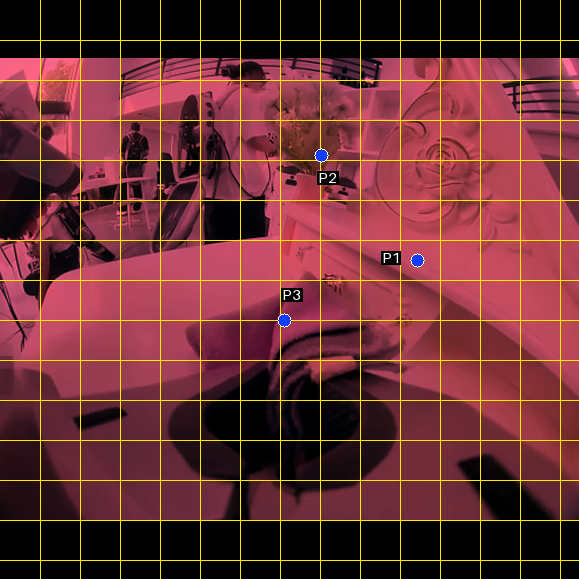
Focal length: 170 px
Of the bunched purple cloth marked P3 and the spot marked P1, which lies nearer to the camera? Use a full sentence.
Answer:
From the camera's viewpoint, the closer of the bunched purple cloth marked P3 and the spot marked P1 is the bunched purple cloth marked P3.
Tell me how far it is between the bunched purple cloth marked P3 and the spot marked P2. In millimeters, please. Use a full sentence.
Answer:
The 3D distance between the bunched purple cloth marked P3 and the spot marked P2 comes to 232 mm.
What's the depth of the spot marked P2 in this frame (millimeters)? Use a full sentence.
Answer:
From the lens, the spot marked P2 is about 198 mm away.
